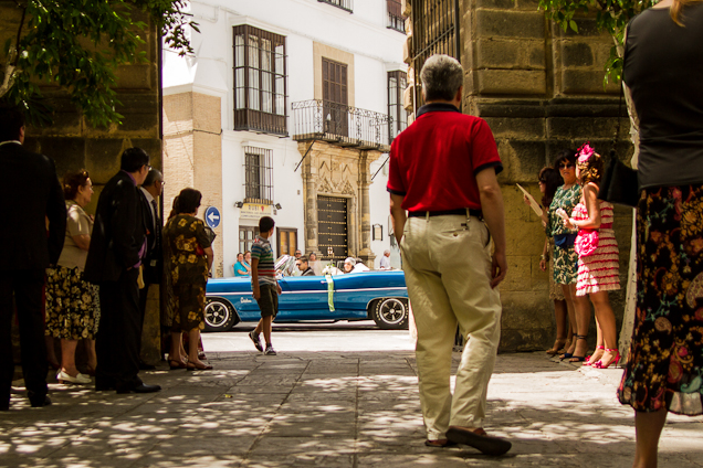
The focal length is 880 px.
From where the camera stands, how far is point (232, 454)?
14.0ft

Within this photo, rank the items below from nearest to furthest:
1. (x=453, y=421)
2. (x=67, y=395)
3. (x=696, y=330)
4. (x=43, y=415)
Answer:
(x=696, y=330)
(x=453, y=421)
(x=43, y=415)
(x=67, y=395)

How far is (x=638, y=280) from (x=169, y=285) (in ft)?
19.4

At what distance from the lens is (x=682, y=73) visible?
3.11 m

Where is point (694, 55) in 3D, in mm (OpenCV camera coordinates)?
(1178, -612, 3094)

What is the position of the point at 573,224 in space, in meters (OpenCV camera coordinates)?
(2.01, -0.08, 8.06)

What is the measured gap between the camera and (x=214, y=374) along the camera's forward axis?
782 centimetres

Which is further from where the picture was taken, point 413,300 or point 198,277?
point 198,277

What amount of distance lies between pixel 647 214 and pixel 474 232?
1.34 meters

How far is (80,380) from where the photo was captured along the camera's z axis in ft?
23.7

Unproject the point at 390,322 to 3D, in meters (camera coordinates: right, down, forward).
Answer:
(0.72, 1.64, 16.19)

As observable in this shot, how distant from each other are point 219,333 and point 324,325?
128 inches

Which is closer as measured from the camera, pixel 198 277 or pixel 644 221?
pixel 644 221

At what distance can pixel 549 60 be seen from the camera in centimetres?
943

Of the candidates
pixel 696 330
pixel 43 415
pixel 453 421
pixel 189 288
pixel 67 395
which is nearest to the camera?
pixel 696 330

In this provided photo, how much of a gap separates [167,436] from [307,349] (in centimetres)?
660

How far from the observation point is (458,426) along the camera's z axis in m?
4.26

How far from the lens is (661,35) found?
125 inches

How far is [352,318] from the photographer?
53.5 ft

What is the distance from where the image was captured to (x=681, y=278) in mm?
3096

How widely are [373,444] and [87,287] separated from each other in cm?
372

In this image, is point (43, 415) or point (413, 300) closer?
point (413, 300)

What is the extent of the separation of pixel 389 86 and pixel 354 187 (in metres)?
4.90
